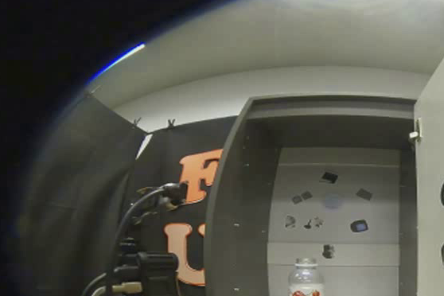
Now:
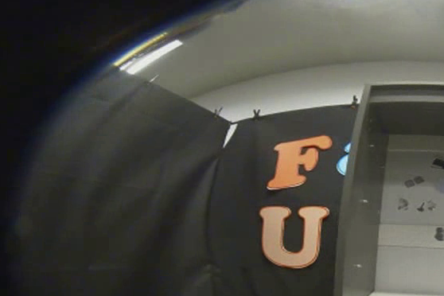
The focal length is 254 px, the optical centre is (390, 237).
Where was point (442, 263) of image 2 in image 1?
[331, 281]
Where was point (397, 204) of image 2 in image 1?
[284, 221]
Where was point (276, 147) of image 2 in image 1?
[182, 160]
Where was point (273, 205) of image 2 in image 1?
[176, 222]
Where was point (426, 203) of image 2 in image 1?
[313, 219]
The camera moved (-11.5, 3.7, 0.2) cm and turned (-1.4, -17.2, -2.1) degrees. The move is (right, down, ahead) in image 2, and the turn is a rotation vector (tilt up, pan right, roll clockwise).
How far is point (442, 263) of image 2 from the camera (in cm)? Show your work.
In image 1: (331, 281)
Lens distortion: too large to triangulate
Depth ≈ 75.6 cm
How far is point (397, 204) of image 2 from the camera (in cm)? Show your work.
In image 1: (284, 221)
Lens distortion: too large to triangulate
Depth ≈ 78.7 cm
